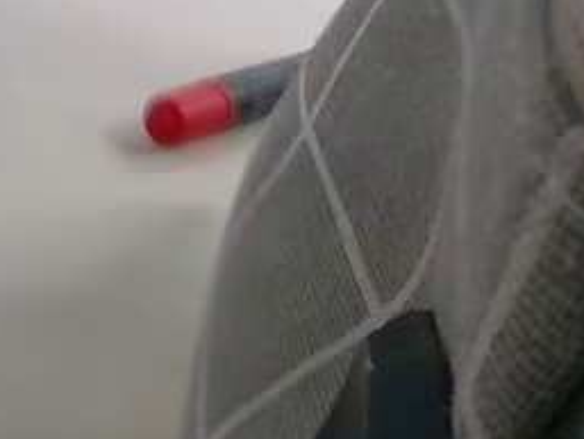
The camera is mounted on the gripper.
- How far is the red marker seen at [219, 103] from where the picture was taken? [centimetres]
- 29.3 centimetres
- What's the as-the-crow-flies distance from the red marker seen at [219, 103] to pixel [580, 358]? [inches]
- 9.5 inches
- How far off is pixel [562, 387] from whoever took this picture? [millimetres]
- 59 millimetres
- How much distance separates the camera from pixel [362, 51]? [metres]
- 0.145 metres
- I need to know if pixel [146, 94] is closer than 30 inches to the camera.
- yes
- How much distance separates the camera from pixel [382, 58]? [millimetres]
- 138 millimetres
